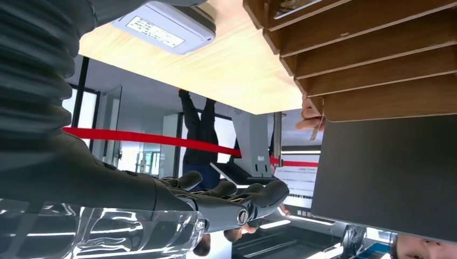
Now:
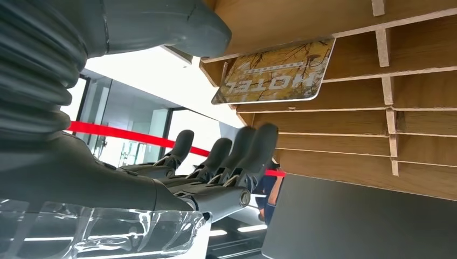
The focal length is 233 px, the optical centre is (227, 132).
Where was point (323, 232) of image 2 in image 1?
[377, 182]
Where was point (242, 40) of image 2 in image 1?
out of view
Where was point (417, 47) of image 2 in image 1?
out of view
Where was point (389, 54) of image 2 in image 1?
out of view
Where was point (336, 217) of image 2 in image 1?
[388, 165]
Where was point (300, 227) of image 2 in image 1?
[351, 182]
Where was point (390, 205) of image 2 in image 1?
[450, 142]
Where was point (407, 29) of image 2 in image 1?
out of view
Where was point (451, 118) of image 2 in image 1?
out of view
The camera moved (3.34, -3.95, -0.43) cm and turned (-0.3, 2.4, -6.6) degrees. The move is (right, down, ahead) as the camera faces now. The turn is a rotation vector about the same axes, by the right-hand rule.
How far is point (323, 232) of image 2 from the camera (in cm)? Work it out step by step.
Match in image 1: (377, 182)
Lens distortion: small
Corrected for the turn = (377, 182) rotated by (0.3, -2.4, 6.6) degrees = (357, 195)
Parallax in y = 195 - 232 = -37 px
Pixels from centre = 195 - 132 = 63 px
Depth = (focal length * move down - pixels from centre * move ahead) / parallax = (233 * (-3.95) - 63 * (-0.43)) / (-37) = (-920.35 - (-27.09)) / (-37) = -893.26 / (-37) = 24.1 cm
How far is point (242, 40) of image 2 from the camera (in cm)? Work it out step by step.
Match in image 1: out of view, so can't triangulate
Depth ~ 13.4 cm
